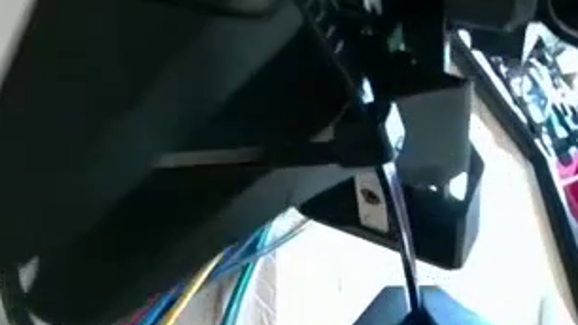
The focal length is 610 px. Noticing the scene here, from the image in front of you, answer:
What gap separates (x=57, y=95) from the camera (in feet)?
0.238

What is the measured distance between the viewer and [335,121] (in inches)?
3.94

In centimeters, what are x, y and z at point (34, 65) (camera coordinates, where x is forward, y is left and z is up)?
(7.5, 2.9, 1.1)

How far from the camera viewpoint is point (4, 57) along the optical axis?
159 mm

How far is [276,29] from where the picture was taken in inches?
3.13

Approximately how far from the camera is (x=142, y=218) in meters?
0.083

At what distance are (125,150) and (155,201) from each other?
0.015 metres

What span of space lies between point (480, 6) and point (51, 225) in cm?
9.2

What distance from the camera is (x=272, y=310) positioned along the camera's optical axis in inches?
7.73

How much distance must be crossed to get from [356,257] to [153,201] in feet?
0.590

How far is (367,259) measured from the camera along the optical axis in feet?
0.858

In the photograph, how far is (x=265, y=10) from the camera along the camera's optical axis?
77 mm

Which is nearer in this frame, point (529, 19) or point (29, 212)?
point (29, 212)

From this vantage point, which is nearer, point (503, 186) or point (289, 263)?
point (289, 263)

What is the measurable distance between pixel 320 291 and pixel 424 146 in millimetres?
117

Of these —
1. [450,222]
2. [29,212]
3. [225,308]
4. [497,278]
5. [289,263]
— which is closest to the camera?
[29,212]

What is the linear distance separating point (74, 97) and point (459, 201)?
10.3 cm

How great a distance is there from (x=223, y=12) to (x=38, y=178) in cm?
2.7

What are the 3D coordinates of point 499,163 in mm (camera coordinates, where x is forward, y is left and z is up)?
(550, -196, -1)

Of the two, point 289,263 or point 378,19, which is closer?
point 378,19

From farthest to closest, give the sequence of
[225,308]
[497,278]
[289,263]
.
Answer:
[497,278] > [289,263] > [225,308]

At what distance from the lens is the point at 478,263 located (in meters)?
0.380

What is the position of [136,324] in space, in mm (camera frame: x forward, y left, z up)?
(144, 35, -38)
